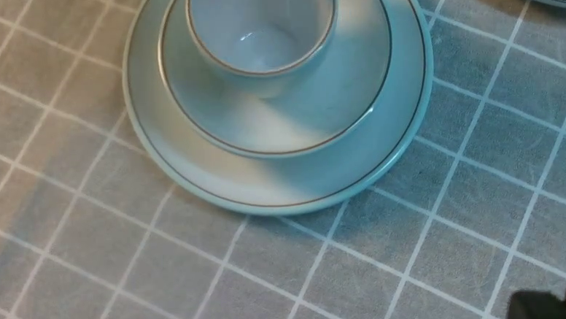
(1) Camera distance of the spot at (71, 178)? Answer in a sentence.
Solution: In camera coordinates, the spot at (71, 178) has a depth of 408 millimeters.
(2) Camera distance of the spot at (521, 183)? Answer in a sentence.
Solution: In camera coordinates, the spot at (521, 183) has a depth of 383 millimeters.
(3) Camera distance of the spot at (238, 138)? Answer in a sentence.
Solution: In camera coordinates, the spot at (238, 138) has a depth of 358 millimeters.
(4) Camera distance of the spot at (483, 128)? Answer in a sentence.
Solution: In camera coordinates, the spot at (483, 128) has a depth of 394 millimeters.
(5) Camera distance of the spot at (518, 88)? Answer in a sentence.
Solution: In camera coordinates, the spot at (518, 88) has a depth of 398 millimeters.
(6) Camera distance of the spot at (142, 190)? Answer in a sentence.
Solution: In camera coordinates, the spot at (142, 190) has a depth of 401 millimeters.
